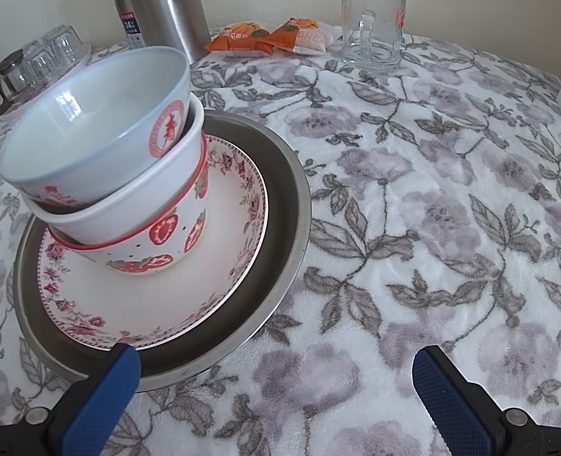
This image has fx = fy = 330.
From the look of it, point (39, 262) is 19.8 centimeters from the camera.
Straight-line distance, point (147, 264) to point (463, 45): 61.7 centimeters.
Of point (458, 269) and point (287, 442), the more remote from the camera is point (458, 269).
The camera depth at point (463, 45) is 46.5 centimeters.
The depth of point (263, 275) is 17.9 centimeters.
Point (419, 160) appears at a camera distance of 29.1 centimeters.
